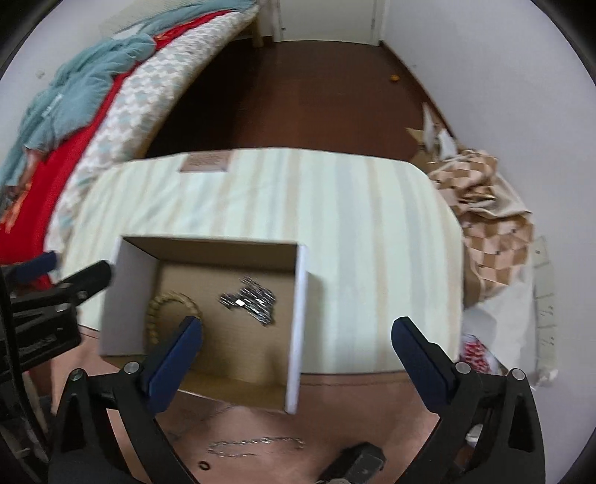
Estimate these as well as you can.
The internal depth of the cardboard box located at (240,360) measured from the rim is 70 millimetres.
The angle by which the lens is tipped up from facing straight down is 22 deg.
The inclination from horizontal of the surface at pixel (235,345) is 0 deg.
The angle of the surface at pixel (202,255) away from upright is 3 deg.
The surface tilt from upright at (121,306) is 1 deg.
